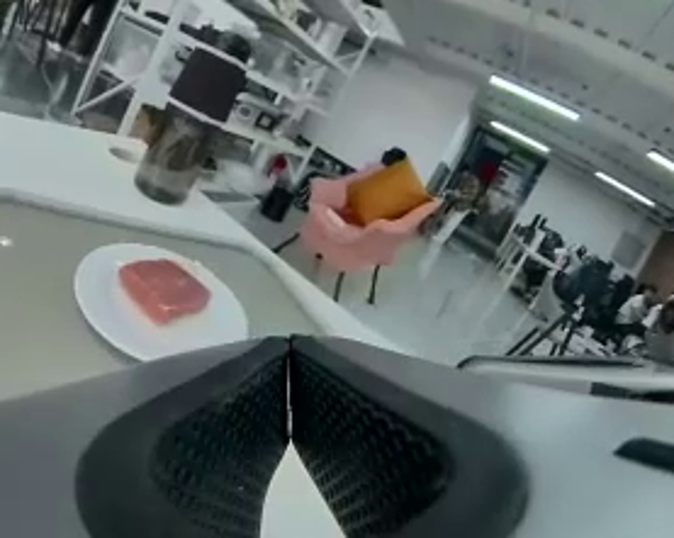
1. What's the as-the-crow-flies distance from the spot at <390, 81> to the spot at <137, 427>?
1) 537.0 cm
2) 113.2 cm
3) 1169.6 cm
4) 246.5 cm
1) 537.0 cm
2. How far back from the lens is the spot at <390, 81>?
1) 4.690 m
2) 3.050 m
1) 4.690 m
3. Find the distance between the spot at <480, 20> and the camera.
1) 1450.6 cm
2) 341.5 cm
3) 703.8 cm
2) 341.5 cm
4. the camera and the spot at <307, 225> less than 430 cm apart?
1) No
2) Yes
2) Yes
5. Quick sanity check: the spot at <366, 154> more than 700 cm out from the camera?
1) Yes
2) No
2) No
